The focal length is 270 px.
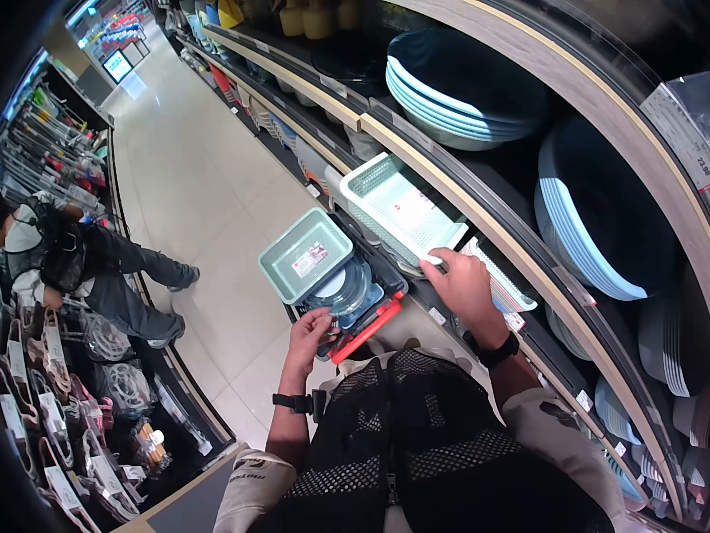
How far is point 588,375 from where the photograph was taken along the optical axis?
1.942ft

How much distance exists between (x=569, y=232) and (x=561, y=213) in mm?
26

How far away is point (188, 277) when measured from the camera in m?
1.57

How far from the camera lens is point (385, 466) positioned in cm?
23.3

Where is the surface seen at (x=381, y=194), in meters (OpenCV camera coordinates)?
(0.057, -0.158, 0.584)

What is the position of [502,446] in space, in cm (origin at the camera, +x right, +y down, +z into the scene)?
(15.4, 20.0, 22.0)

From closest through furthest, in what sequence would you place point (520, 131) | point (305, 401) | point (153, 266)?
point (520, 131) → point (305, 401) → point (153, 266)

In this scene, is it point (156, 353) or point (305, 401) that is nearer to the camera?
point (305, 401)

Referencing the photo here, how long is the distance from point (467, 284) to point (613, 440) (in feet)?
3.35

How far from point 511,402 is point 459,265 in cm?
22.6

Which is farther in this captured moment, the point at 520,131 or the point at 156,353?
the point at 156,353

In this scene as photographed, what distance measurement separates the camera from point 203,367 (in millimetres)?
1513

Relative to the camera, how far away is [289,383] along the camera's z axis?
482mm

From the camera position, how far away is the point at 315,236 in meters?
1.09

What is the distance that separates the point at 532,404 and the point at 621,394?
0.32 m

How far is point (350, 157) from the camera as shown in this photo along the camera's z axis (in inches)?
32.46

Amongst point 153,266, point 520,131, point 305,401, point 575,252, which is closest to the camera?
point 575,252

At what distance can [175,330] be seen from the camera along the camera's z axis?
146.5cm

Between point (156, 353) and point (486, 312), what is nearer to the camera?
point (486, 312)

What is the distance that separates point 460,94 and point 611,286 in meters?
0.42

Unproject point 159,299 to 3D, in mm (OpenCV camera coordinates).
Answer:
(-1459, 240, 1632)

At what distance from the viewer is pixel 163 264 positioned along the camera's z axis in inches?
52.41

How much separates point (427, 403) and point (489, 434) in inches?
5.25
